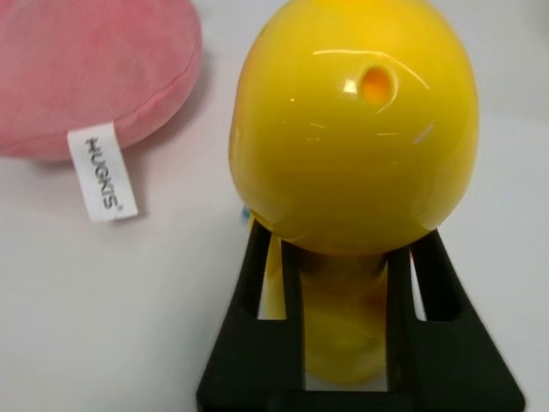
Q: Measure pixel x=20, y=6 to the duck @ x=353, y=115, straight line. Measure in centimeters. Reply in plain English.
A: The distance is about 17.7 centimeters.
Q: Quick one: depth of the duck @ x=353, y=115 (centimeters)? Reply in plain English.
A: 7.0 centimeters.
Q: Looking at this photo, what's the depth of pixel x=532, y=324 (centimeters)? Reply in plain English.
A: Estimated at 15.5 centimeters.
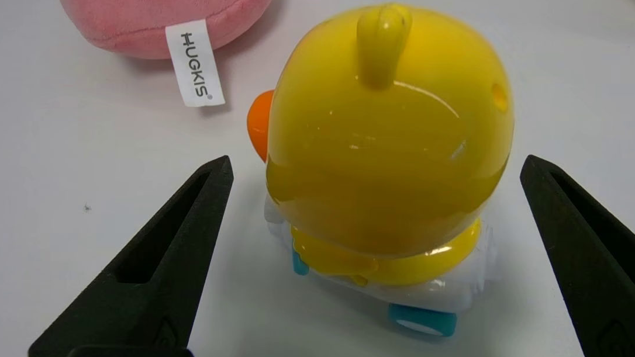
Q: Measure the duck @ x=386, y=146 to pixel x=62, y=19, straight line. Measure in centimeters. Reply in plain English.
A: The distance is about 31.8 centimeters.
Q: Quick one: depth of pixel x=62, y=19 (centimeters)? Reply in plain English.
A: 28.8 centimeters.
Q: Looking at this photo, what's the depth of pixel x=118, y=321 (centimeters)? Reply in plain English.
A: Estimated at 6.7 centimeters.
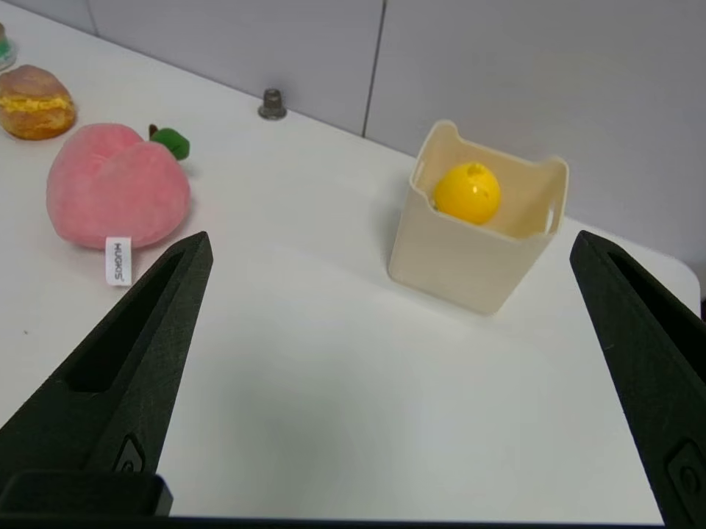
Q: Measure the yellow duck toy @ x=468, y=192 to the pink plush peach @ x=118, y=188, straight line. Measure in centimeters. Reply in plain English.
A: The distance is about 29.0 centimeters.
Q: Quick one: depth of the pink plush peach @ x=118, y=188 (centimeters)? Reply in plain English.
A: 39.4 centimeters.
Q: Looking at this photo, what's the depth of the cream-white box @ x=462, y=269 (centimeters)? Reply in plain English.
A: Estimated at 41.0 centimeters.
